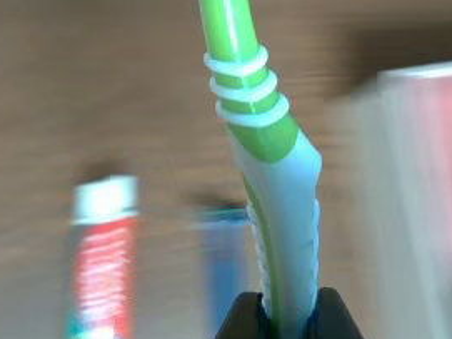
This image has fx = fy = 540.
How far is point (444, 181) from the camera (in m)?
0.395
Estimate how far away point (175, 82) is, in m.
0.350
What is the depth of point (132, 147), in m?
0.334
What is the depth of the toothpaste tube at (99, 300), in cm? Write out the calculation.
Physical span ≈ 3.2 cm
Edges: (72, 299), (129, 302)
Span in pixels = √((129 − 72)² + (302 − 299)²) = 57 px
Depth = focal length × physical span / span in pixels = 540 × 3.2 / 57 = 30.3 cm
